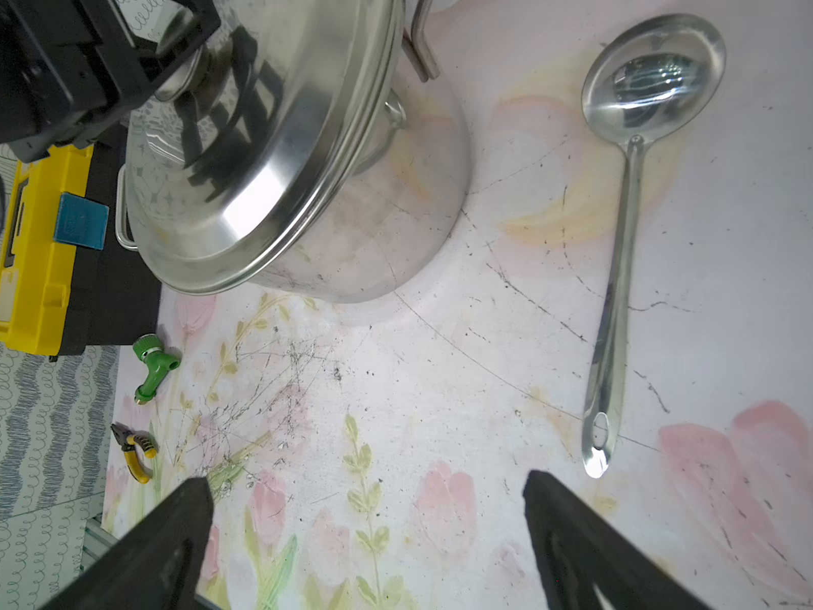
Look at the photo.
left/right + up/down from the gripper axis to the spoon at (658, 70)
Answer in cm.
18.5 to the right and 11.2 up
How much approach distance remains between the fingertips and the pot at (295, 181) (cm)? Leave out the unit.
12.9
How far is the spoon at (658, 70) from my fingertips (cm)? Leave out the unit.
29.0
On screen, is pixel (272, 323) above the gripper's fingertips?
yes
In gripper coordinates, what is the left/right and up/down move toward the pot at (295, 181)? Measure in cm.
3.9 to the left and 5.8 up
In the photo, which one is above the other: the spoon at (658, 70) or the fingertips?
the spoon at (658, 70)
